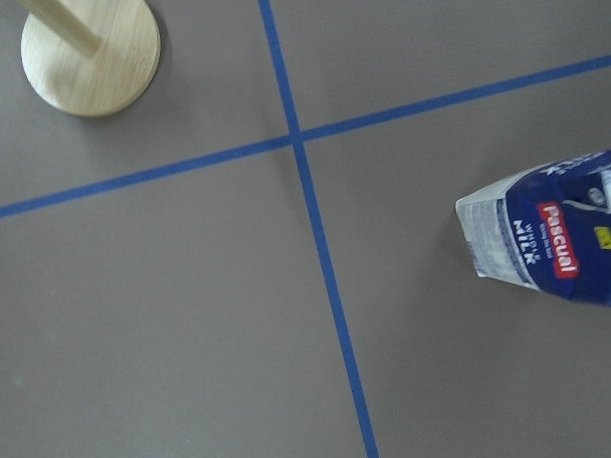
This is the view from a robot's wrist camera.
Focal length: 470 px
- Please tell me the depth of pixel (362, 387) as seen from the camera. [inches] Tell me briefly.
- Along the camera's viewing axis, pixel (362, 387) is 16.6 inches out.
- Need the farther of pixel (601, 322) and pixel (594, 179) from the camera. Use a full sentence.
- Of the pair pixel (601, 322) and pixel (594, 179), the one farther out is pixel (601, 322).
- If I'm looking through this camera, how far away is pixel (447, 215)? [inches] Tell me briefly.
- Judging by eye, pixel (447, 215) is 16.7 inches from the camera.
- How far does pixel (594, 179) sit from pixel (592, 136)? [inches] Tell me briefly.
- Going straight from pixel (592, 136) to pixel (594, 179) covers 9.1 inches.
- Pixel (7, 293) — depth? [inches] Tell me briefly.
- Pixel (7, 293) lies at roughly 17.1 inches from the camera.
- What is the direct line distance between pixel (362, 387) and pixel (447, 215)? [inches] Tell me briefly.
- Pixel (362, 387) and pixel (447, 215) sit about 6.8 inches from each other.
